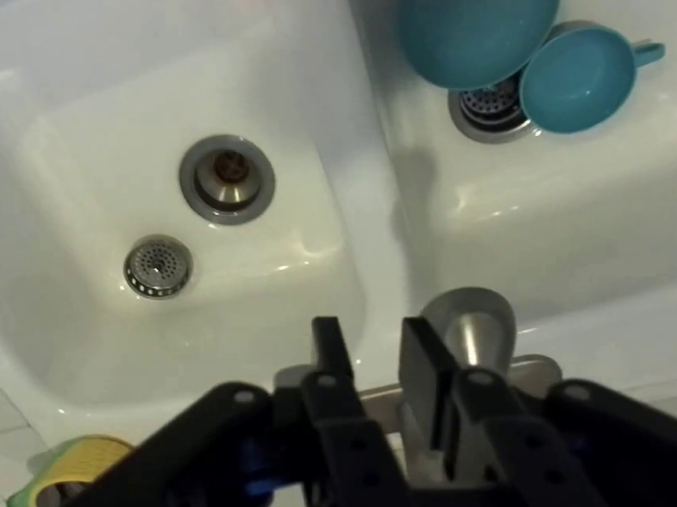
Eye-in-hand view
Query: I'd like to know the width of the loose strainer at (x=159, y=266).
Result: 8.0 cm.
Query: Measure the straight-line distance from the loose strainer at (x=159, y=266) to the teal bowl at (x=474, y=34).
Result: 43.7 cm.
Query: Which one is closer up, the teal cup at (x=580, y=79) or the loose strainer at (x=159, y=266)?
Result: The teal cup.
